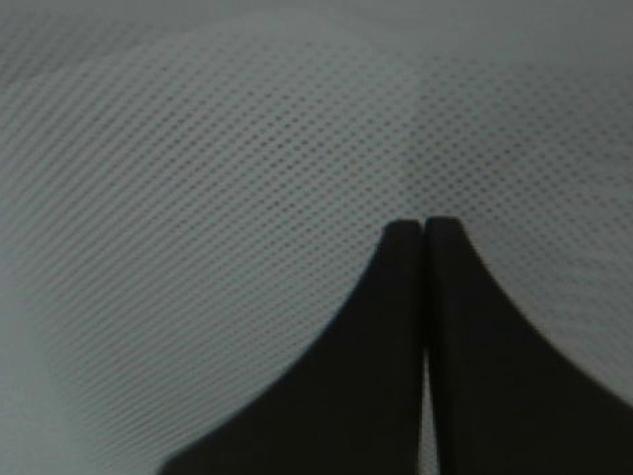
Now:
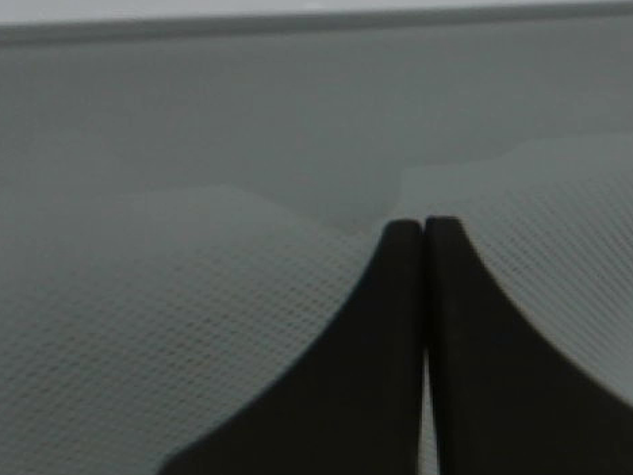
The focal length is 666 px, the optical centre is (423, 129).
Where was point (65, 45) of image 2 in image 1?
out of view
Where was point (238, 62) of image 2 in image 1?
out of view
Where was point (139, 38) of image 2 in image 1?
out of view
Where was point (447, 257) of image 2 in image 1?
on the gripper
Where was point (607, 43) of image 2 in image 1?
out of view
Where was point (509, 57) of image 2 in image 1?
out of view
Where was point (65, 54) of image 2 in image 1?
out of view
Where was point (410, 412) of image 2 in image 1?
on the gripper
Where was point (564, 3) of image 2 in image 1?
out of view
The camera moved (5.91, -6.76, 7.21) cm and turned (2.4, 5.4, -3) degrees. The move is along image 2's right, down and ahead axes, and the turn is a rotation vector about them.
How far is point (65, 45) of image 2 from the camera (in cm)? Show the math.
In image 1: out of view, so can't triangulate
Depth by eye ≈ 8.8 cm
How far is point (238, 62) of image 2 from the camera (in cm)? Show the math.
In image 1: out of view, so can't triangulate
Depth by eye ≈ 9.8 cm
